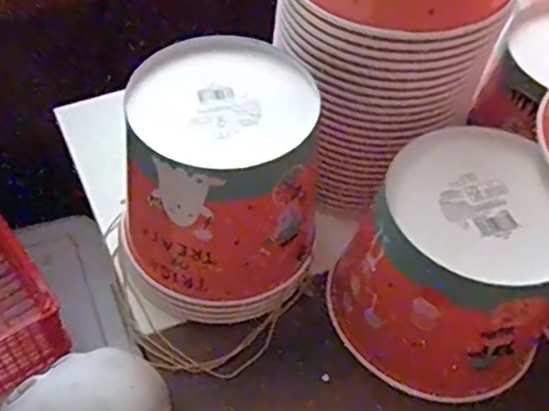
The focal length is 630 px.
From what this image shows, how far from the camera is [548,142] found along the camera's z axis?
46.0cm

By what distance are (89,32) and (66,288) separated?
17.30 inches

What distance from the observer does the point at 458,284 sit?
1.328 feet

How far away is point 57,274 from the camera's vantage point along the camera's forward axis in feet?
3.566

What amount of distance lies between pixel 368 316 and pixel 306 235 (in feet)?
0.256

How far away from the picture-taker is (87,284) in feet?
3.620

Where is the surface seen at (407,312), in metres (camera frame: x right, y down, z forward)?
(0.089, 0.073, 0.438)

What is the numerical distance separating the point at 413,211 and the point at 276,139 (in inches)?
3.99

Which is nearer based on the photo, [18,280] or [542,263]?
[542,263]

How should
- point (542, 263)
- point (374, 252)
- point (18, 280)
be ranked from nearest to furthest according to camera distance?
1. point (542, 263)
2. point (374, 252)
3. point (18, 280)

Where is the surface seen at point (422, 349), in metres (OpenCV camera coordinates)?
(0.102, 0.101, 0.451)

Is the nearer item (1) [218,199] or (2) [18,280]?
(1) [218,199]

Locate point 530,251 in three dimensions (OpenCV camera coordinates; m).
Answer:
(0.157, 0.030, 0.413)

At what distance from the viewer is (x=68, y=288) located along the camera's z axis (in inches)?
43.08

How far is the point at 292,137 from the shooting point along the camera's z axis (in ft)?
1.373

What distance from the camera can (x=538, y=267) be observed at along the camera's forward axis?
40.1 centimetres

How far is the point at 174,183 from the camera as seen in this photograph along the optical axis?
1.341ft

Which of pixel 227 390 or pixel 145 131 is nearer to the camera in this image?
pixel 145 131

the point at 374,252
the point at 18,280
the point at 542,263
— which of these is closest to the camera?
the point at 542,263

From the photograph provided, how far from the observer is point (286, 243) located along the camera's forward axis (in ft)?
1.570

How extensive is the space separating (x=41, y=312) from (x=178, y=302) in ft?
1.394

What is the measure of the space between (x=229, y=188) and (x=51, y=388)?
0.563 feet

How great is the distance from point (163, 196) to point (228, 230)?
5.0 cm
